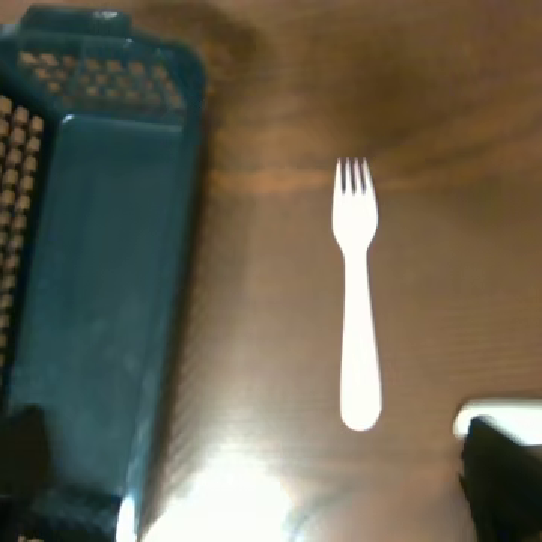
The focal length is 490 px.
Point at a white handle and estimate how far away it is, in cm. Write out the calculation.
Position in the image: (362, 393)
Endpoints: (361, 252), (361, 429)
Size in the image = 429 - 252 = 177 px
Real size ≈ 10.6 cm
Distance = focal length × real size / size in the image = 490 × 10.6 / 177 = 29.3 cm
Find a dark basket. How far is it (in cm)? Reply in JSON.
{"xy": [42, 309], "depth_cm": 31.1}
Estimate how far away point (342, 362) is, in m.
0.292
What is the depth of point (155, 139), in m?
0.310
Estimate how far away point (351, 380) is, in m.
0.291
